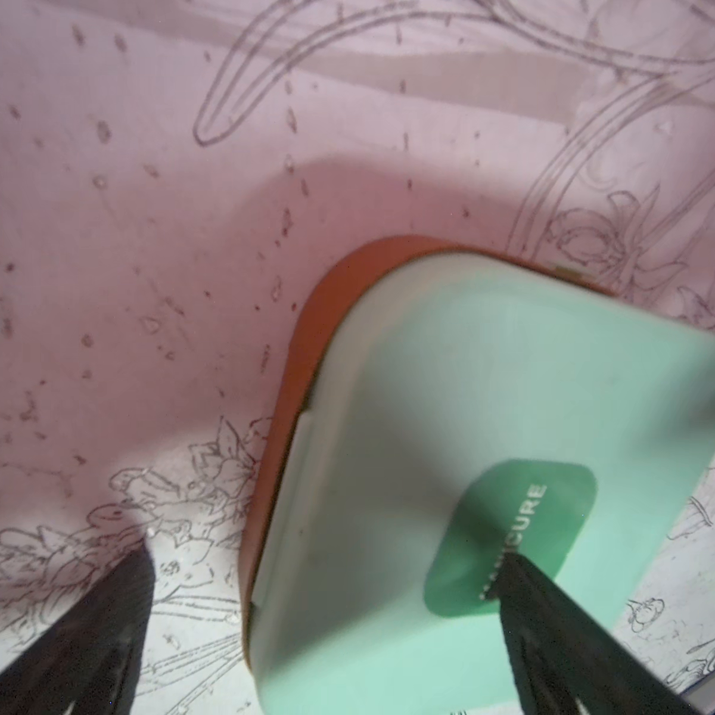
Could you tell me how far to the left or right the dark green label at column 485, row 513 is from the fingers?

3cm right.

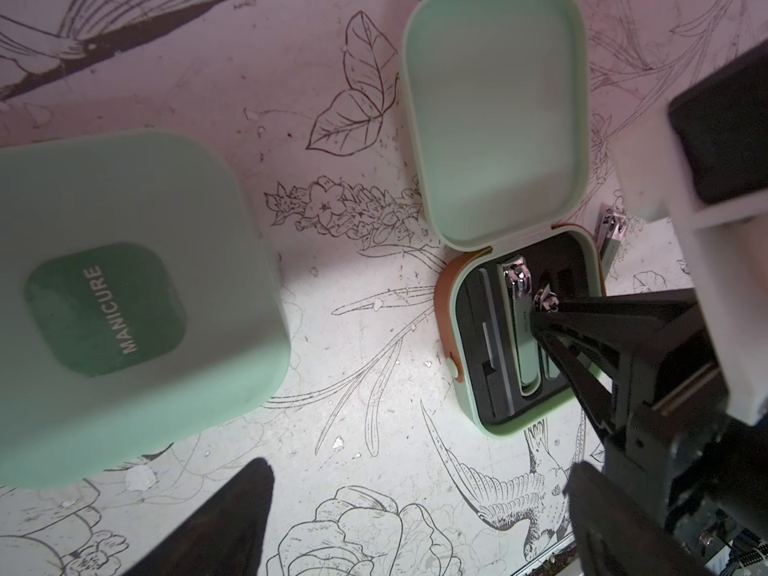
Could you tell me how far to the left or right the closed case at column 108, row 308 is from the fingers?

11cm left.

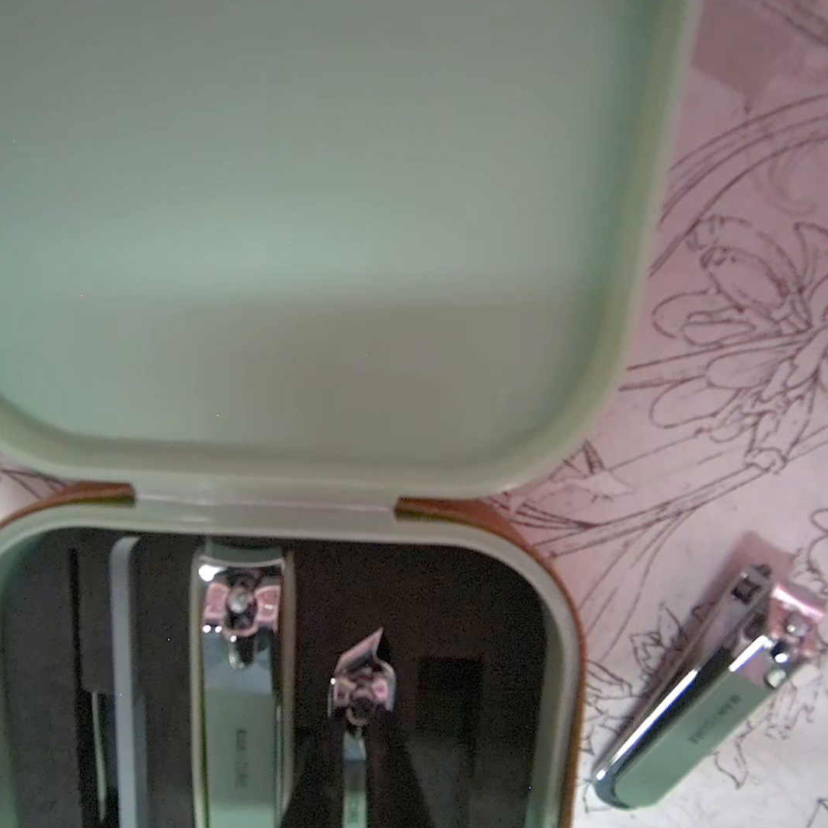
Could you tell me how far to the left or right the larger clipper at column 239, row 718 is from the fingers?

2cm left.

